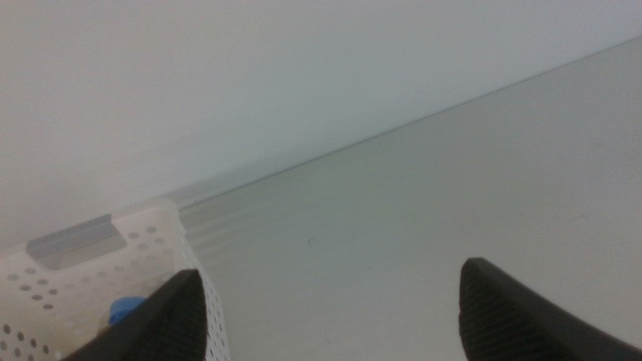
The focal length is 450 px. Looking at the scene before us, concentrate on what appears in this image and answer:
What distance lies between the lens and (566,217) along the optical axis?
461 mm

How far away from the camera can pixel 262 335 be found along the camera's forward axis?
1.461 ft

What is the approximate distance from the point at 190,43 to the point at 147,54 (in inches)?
1.59

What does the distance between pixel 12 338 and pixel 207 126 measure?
0.269 meters

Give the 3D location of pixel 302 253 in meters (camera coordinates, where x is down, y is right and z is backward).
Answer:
(0.081, -0.020, -0.503)

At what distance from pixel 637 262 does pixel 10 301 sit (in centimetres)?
56.4

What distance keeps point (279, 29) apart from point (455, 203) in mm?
264

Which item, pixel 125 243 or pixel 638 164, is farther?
pixel 638 164

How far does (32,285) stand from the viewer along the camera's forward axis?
0.403 meters

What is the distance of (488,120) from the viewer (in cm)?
58.0

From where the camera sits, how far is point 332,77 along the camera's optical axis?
51.4 cm

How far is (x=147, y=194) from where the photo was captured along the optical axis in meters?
0.551

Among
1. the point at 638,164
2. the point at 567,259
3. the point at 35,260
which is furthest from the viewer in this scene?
the point at 638,164

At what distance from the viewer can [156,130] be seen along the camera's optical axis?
49.4cm

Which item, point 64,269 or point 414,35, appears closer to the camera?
point 64,269

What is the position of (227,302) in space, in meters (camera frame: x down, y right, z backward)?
(0.129, -0.099, -0.481)

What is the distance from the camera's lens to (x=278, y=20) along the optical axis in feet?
1.476
